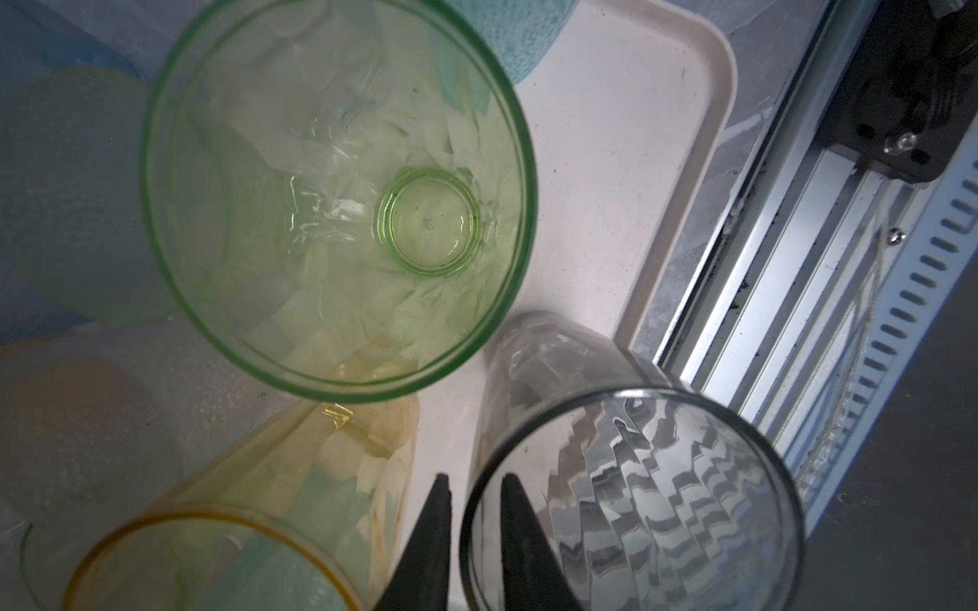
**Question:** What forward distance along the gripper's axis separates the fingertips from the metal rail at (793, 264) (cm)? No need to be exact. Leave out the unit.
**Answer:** 14

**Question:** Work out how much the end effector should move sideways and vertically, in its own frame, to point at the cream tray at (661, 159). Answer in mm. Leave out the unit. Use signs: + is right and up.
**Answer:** [111, 66]

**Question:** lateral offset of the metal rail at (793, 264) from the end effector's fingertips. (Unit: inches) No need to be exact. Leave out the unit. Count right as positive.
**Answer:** 8

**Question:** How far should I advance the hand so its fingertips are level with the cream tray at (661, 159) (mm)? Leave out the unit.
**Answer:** 151

